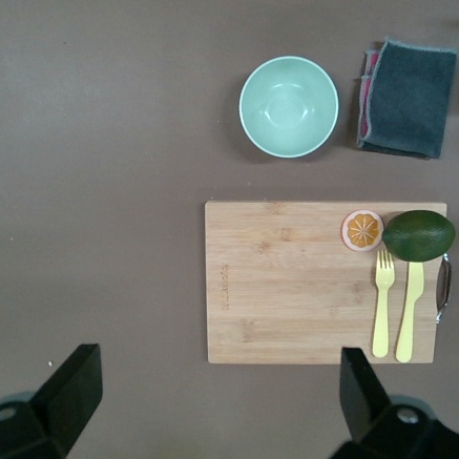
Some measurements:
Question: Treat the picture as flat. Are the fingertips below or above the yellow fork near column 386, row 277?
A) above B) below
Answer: B)

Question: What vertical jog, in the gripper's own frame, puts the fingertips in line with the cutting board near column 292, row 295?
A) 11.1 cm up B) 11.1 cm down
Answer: B)

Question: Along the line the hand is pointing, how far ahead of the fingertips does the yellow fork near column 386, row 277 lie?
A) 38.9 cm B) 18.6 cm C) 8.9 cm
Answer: A)

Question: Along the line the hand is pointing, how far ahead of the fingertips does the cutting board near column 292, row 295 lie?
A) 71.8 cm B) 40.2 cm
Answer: B)

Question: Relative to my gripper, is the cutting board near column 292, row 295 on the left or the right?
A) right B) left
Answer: A)

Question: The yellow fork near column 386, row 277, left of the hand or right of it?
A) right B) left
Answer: A)

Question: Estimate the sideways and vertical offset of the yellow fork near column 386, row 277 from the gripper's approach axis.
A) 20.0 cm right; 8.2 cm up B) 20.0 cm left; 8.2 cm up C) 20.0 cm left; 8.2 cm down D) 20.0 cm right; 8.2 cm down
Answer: D)

